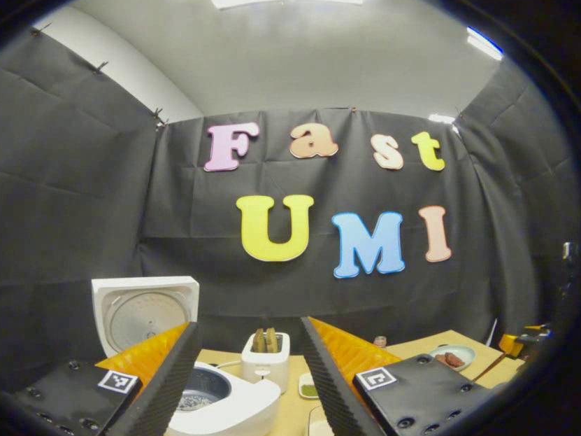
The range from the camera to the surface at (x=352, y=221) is 991 millimeters.
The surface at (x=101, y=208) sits 753 millimeters from the camera.
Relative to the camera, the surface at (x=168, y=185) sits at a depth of 1108 millimeters.
